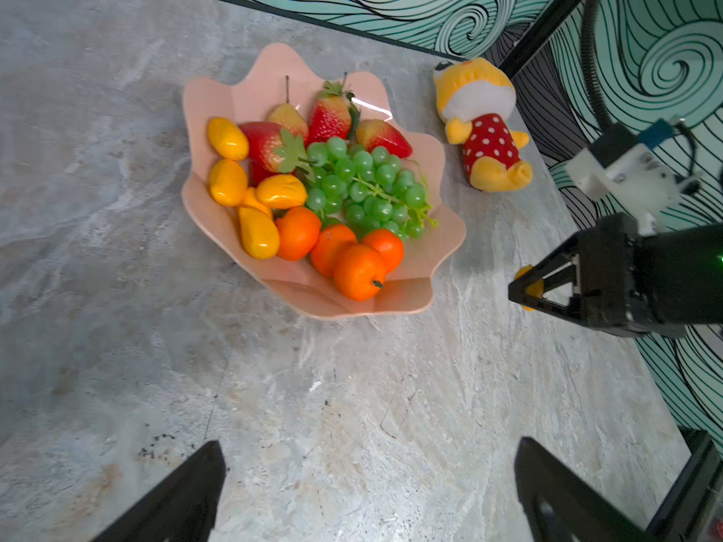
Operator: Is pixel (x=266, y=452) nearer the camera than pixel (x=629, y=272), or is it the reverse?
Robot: pixel (x=629, y=272)
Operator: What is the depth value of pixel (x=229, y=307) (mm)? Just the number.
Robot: 249
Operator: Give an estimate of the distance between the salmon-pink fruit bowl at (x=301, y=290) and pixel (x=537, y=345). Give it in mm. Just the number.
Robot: 321
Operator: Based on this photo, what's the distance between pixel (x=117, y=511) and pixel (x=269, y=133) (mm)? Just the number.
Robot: 253
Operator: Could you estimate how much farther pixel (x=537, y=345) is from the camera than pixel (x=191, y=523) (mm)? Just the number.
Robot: 305
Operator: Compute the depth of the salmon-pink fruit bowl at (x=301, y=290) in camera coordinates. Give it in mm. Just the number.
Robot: 231
